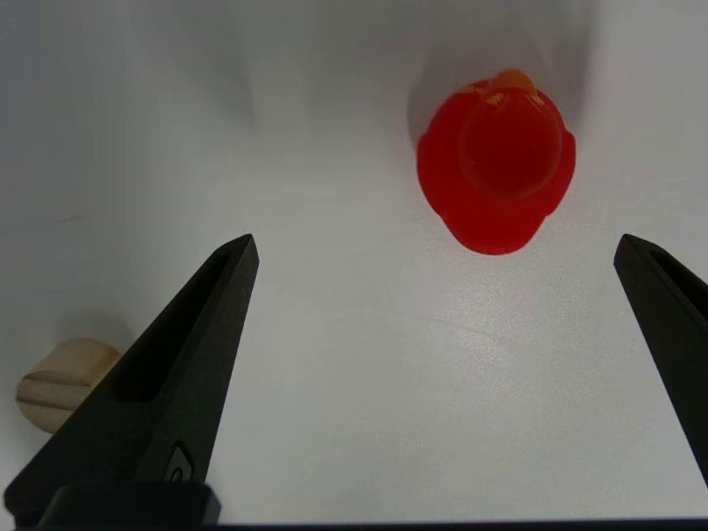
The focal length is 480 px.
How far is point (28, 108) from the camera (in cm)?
15.0
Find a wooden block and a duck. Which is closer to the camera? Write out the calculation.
Wooden block: pixel (63, 383), depth ~ 16.7 cm
Duck: pixel (495, 167), depth ~ 11.8 cm
Depths: 11.8 < 16.7
Closer: duck
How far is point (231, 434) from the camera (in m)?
0.204
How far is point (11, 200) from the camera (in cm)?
16.2
